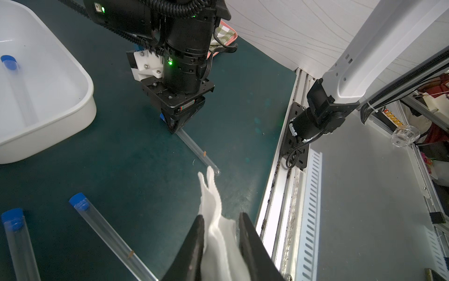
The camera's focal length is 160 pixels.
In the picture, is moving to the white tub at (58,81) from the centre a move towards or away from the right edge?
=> away from
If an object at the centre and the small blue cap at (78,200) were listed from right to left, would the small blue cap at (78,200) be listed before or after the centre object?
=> after
